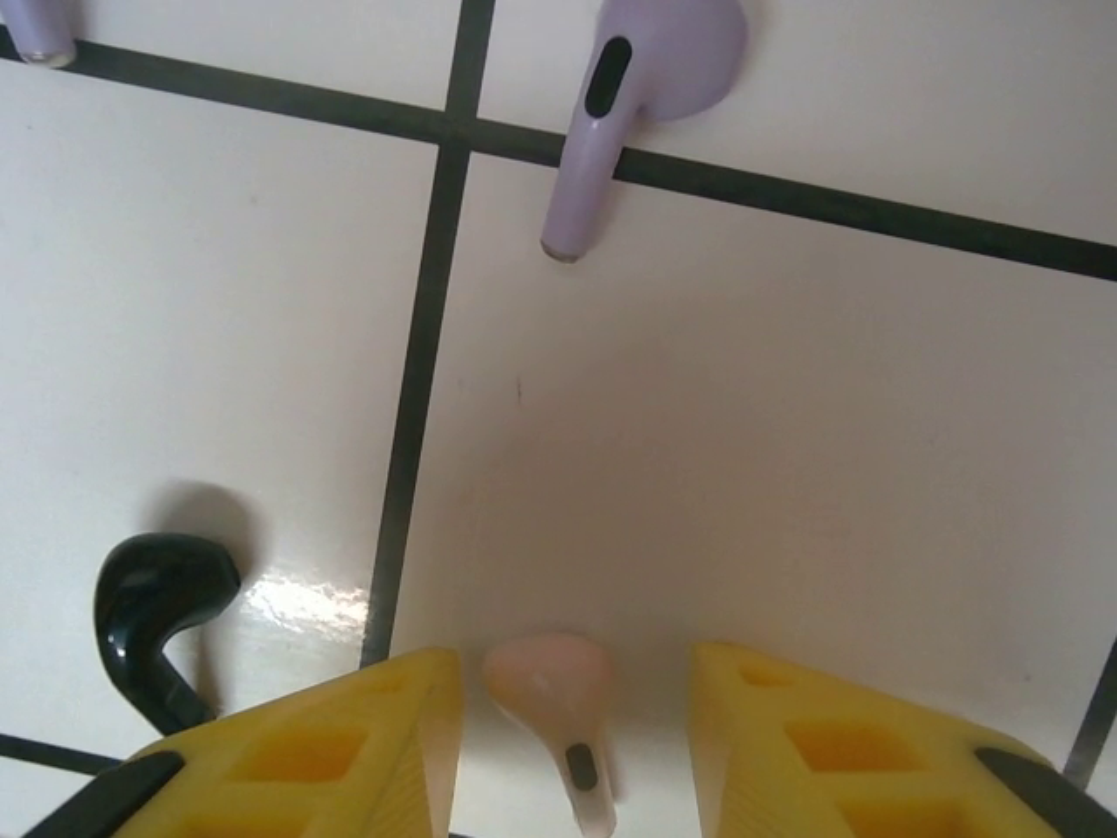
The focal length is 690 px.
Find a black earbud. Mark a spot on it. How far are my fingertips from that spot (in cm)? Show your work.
Where the fingertips would meet: at (573, 680), depth: about 9.3 cm
Black earbud: at (164, 583), depth: about 8.8 cm
Ahead = object depth - fingertip depth = 8.8 - 9.3 = -0.5 cm
Right of the fingertips: about -5.3 cm
Down from the fingertips: about -1.4 cm
Distance = sqrt(ahead^2 + right^2 + down^2) = sqrt((-0.5)^2 + (-5.3)^2 + (-1.4)^2) = 5.5 cm
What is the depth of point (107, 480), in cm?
9.5
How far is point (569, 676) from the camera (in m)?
0.090
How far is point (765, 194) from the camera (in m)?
0.083
